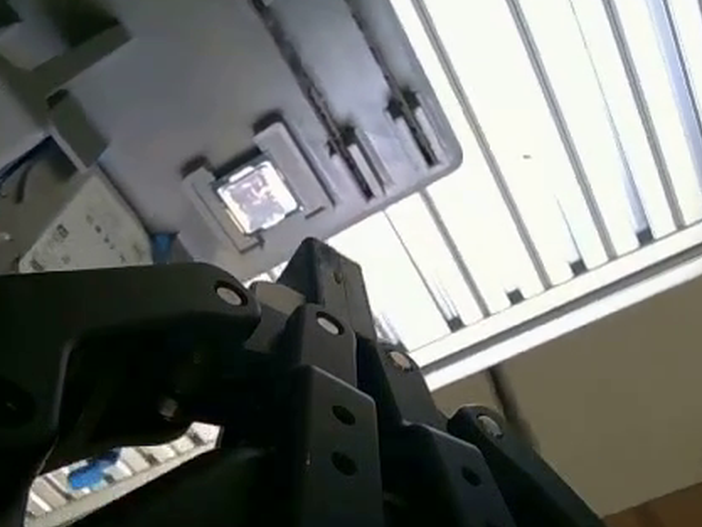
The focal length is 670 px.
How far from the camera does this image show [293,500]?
0.07 metres

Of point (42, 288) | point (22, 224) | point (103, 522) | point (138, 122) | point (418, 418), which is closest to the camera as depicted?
point (103, 522)

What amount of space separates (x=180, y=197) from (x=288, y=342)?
27.0 centimetres

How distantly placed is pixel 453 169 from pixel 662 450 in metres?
1.33

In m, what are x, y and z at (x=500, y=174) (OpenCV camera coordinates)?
(0.082, -0.049, 0.375)

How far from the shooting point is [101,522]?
0.213 ft

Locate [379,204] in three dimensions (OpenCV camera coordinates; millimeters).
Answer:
(15, -32, 370)

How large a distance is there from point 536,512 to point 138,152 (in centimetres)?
30.2

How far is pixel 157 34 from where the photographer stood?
12.67 inches

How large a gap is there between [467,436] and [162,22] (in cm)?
27.7

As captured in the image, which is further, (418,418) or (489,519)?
(418,418)

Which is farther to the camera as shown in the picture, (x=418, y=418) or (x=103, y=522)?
(x=418, y=418)

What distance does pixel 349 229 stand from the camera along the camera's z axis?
387 millimetres

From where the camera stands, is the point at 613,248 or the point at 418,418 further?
the point at 613,248

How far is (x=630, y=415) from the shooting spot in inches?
55.10

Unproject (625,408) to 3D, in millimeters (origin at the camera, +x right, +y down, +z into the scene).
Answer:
(560, 298, 1389)

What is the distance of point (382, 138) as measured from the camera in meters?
0.35

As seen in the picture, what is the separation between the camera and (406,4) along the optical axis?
1.086 ft

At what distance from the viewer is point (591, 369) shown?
134.0 centimetres

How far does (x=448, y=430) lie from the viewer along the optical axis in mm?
114

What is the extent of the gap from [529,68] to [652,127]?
0.08 m

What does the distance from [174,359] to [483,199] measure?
0.991 feet

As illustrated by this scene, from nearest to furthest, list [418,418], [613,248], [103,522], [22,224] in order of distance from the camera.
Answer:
[103,522], [418,418], [22,224], [613,248]
